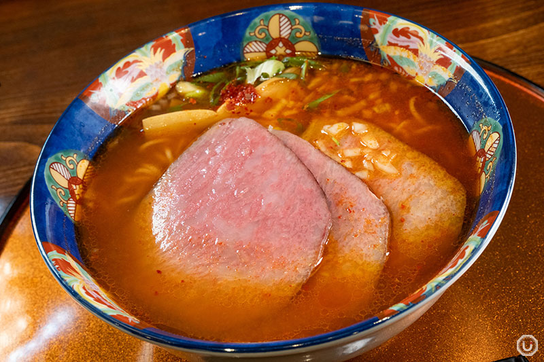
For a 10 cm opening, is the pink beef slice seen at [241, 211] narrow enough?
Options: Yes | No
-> Yes
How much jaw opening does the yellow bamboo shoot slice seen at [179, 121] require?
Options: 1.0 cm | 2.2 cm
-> 1.0 cm
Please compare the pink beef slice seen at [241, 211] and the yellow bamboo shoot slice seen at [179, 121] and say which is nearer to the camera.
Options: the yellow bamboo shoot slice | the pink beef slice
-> the pink beef slice
